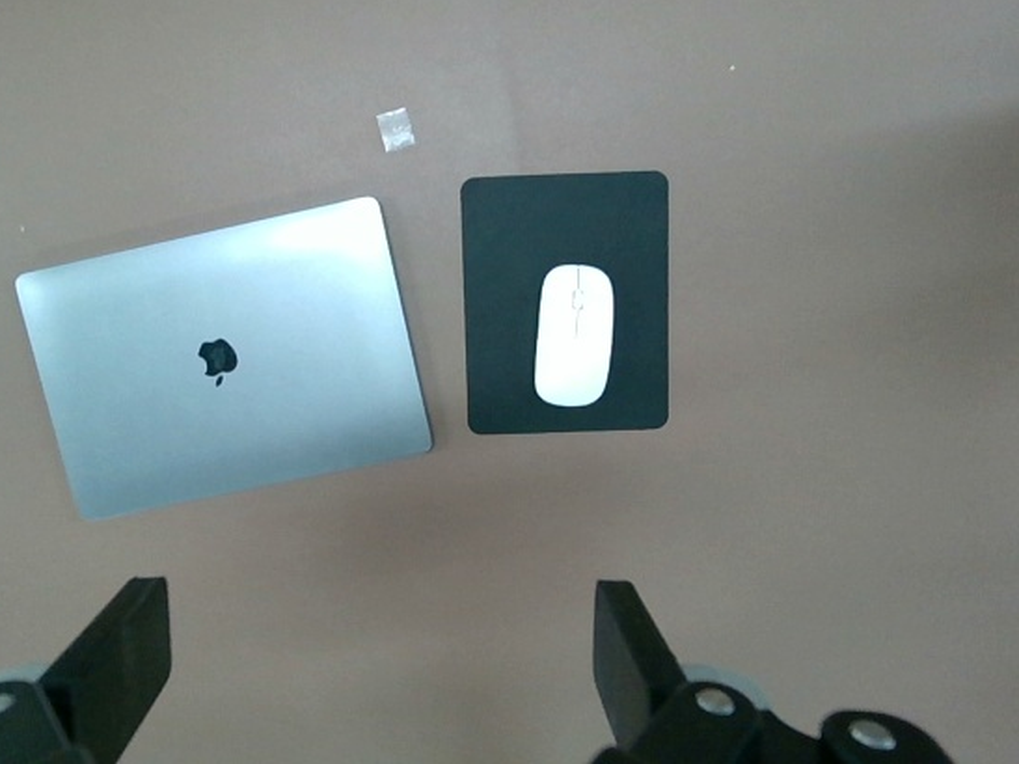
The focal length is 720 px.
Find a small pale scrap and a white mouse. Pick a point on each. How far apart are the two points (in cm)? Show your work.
Small pale scrap: pixel (395, 127), depth ~ 56.5 cm
White mouse: pixel (576, 338), depth ~ 57.7 cm
Offset in the image plane ~ 21.9 cm
Depth offset = 57.7 - 56.5 = 1.2 cm
Total distance = sqrt(offset in the image plane**2 + depth offset**2) = sqrt(21.9**2 + 1.2**2) = 21.9 cm
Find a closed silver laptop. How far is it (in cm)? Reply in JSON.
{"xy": [222, 358], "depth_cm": 57.9}
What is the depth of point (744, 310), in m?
0.575
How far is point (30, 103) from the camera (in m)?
0.572
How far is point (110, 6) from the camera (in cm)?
56.0
